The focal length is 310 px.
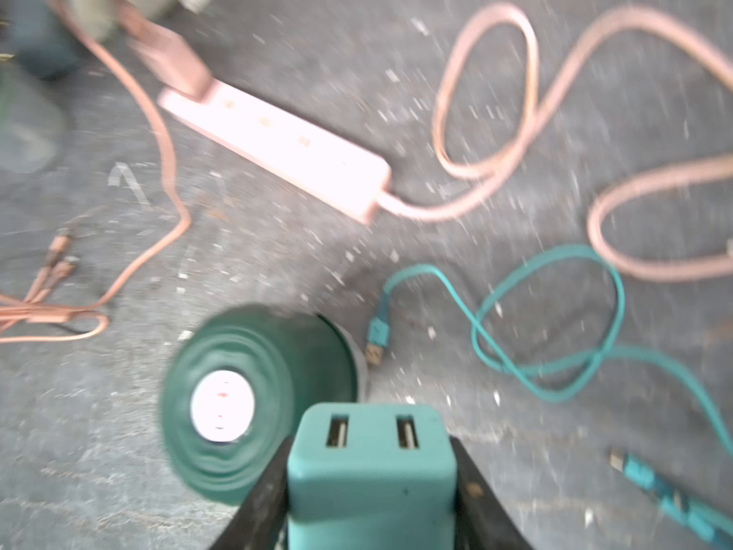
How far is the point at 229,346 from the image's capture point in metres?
0.137

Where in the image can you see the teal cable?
[565, 250]

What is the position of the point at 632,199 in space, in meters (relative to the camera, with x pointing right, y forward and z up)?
(0.194, 0.218, 0.051)

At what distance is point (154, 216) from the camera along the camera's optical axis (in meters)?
0.304

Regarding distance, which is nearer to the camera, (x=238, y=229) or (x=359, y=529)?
(x=359, y=529)

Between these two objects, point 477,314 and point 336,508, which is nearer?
point 336,508

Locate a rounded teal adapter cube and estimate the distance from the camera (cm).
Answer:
(371, 476), 6.9 cm

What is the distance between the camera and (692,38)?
233mm

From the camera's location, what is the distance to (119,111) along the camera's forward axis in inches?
13.56

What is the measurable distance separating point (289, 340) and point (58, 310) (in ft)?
0.956

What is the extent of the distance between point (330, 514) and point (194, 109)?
322 mm

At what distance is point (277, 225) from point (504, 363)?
210 mm

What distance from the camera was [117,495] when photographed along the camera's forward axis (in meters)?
0.253

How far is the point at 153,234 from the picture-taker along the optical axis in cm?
30.0

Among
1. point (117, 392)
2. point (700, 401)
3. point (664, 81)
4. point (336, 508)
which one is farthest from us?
point (117, 392)

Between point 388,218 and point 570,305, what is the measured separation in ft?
0.481

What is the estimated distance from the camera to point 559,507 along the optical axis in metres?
0.191

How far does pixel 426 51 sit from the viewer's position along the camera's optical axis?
0.920 ft

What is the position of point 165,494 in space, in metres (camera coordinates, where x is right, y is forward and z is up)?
(-0.156, 0.245, -0.159)
